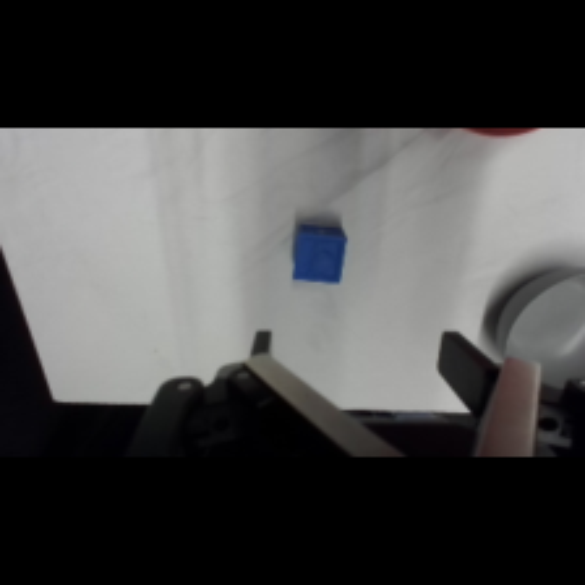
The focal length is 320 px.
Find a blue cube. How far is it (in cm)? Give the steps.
Position in the image: (319, 252)
Edges: (316, 279), (322, 228)
Apparent span = sqrt((322 - 316)^2 + (279 - 228)^2) = 51 px
Real span ≈ 6.0 cm
Distance = focal length * real span / apparent span = 320 * 6.0 / 51 = 37.6 cm
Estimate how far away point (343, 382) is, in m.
0.484
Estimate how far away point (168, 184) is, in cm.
38.7
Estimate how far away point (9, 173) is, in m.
0.388
